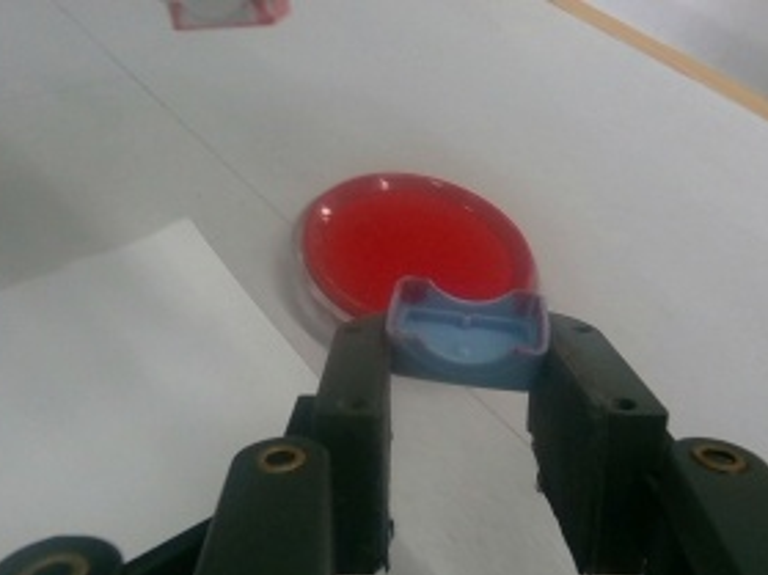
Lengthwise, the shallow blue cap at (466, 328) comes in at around 2.3 centimeters.
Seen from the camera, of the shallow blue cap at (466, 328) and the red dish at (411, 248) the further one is the red dish.
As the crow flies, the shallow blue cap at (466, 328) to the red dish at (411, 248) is 11.1 centimeters.
